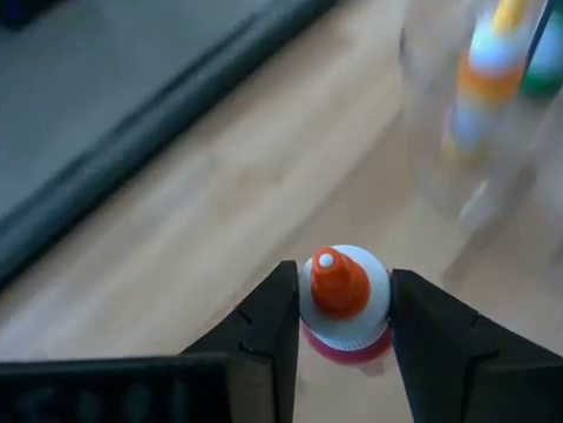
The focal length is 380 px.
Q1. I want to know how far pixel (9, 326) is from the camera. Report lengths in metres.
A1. 0.279 meters

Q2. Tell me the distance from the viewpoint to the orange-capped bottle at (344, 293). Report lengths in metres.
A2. 0.089 meters

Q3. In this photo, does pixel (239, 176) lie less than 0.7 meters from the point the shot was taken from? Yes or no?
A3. yes

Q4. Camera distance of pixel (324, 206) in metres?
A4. 0.269 meters

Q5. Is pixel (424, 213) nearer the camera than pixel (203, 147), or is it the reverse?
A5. pixel (424, 213)

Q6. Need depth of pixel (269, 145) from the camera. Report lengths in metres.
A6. 0.307 meters

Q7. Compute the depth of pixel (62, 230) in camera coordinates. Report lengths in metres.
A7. 0.301 meters

